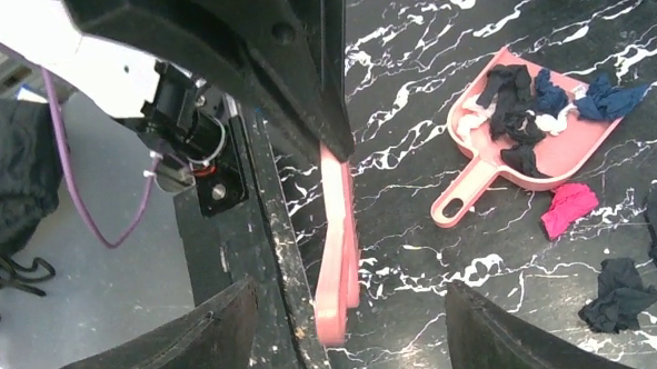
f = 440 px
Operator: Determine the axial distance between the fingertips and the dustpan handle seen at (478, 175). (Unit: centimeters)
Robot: About 22.8 cm.
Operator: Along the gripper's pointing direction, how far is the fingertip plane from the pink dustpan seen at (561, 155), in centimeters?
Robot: 24.2 cm.
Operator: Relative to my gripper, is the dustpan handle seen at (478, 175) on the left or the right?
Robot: My answer: right.
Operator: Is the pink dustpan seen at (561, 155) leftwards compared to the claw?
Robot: no
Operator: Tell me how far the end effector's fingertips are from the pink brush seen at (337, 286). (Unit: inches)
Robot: 0.4 in.
